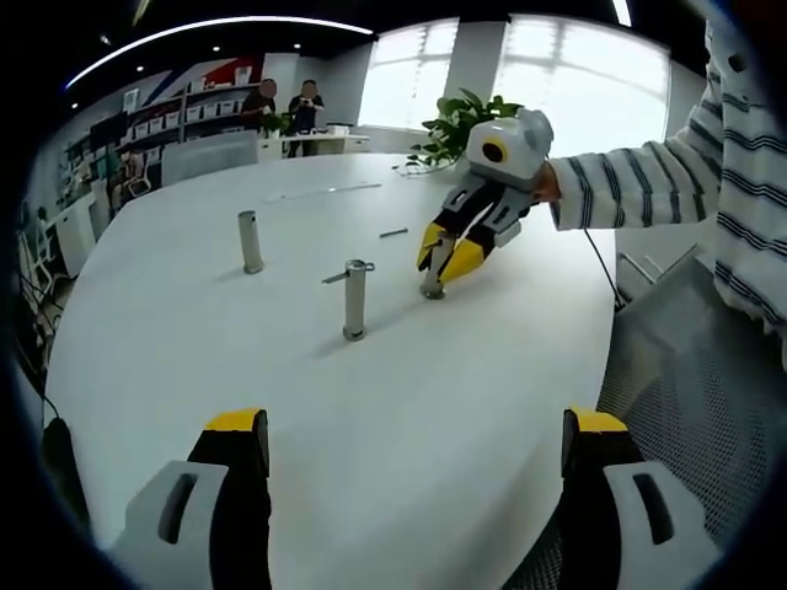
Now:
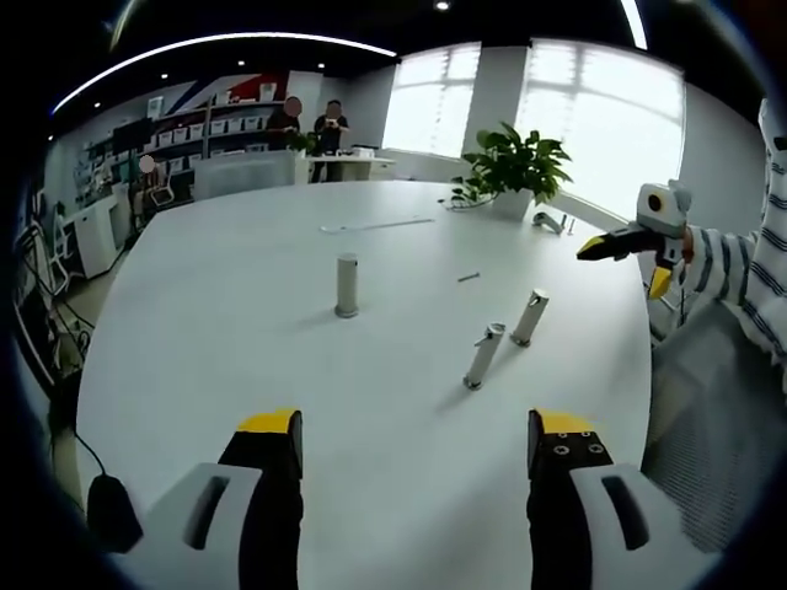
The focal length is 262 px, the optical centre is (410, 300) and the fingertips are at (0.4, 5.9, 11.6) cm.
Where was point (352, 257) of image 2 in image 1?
[250, 213]
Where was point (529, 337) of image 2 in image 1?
[440, 289]
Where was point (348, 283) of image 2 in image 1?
[249, 240]
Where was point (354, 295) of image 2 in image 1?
[257, 251]
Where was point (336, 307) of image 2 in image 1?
[245, 265]
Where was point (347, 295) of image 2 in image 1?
[249, 251]
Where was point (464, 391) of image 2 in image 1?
[342, 340]
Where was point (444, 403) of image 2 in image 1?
[317, 352]
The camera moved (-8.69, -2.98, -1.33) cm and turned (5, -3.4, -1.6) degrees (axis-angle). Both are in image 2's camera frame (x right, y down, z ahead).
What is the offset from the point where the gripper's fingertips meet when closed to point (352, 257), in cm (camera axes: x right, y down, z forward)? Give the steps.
In image 1: (250, 213)
Lens distortion: too large to triangulate
Depth by eye: about 24.4 cm
Right of the camera: about -5.6 cm
Down from the camera: about -4.1 cm
Offset = (right, down, depth) - fingertips = (-5.6, -4.1, 24.4) - (0.4, 5.9, 11.6) = (-6.0, -10.0, 12.8) cm
Is that point where the fingertips would close? no
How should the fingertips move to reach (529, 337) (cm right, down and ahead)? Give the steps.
In image 1: (440, 289)
Lens distortion: too large to triangulate
Depth by eye: about 26.7 cm
Right of the camera: about 13.1 cm
Down from the camera: about 4.1 cm
Offset = (right, down, depth) - fingertips = (13.1, 4.1, 26.7) - (0.4, 5.9, 11.6) = (12.7, -1.8, 15.1) cm
Is that point where the fingertips would close? no
